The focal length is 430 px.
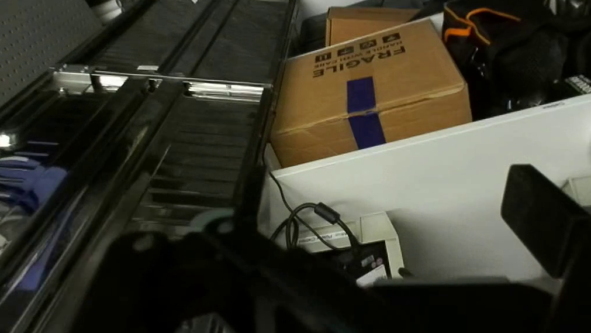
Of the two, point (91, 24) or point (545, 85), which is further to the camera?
point (91, 24)

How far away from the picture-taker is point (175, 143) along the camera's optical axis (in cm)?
70.6

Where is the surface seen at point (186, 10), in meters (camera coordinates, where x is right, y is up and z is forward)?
(-0.311, 0.450, 1.248)

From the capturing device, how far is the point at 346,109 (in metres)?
0.78

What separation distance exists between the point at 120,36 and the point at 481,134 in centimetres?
88.1

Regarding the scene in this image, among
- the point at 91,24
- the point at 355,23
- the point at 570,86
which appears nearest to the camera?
the point at 570,86

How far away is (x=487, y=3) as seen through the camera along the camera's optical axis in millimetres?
937

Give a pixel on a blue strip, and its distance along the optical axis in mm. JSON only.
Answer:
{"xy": [366, 129], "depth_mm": 771}

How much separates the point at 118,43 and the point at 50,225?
631mm

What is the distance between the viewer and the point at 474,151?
640 millimetres

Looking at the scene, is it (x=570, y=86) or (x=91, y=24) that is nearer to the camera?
(x=570, y=86)

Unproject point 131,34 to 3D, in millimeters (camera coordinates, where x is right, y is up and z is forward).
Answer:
(-409, 331, 1093)

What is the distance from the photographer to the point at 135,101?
782 mm

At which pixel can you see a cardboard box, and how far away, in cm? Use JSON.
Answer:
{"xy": [404, 93], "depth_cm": 75.5}

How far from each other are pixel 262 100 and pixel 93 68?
341mm

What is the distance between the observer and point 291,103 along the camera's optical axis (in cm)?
85.9

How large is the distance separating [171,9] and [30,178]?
80.6 cm

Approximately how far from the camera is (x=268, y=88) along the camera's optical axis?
83.7 centimetres

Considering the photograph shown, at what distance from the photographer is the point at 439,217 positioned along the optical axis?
702 millimetres
